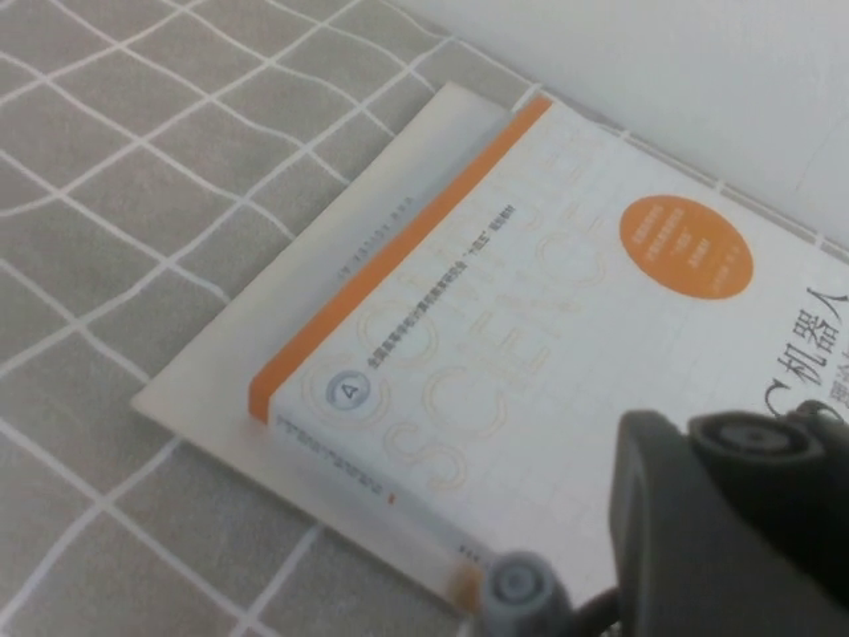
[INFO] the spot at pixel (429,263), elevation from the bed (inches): 0.8
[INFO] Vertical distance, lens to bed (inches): 8.4
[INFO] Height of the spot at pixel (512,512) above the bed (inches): 0.7
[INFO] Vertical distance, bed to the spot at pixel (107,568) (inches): 0.0
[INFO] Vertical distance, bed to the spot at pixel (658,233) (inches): 0.8
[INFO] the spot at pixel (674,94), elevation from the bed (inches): 0.8
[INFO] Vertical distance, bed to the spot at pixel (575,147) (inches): 0.8
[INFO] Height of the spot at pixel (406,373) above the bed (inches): 0.8
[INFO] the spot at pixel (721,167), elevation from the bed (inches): 0.0
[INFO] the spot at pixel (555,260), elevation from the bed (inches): 0.8
